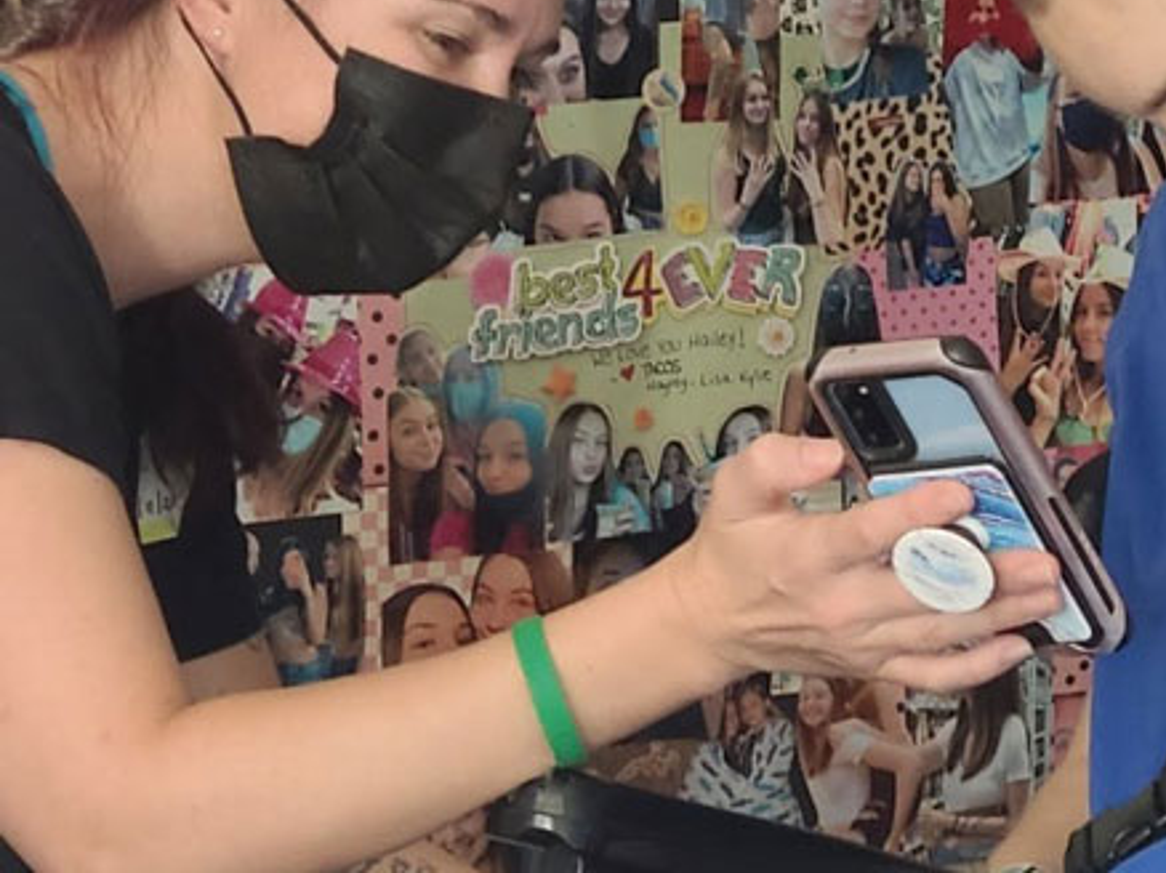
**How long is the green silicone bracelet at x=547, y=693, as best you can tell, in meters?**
Around 0.06 m.

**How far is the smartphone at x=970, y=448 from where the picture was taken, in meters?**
Around 1.27 m.

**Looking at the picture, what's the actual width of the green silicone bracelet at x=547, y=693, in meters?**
Around 0.01 m.

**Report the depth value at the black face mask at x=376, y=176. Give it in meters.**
Around 1.42 m.

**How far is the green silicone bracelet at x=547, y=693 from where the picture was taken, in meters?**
Around 1.28 m.

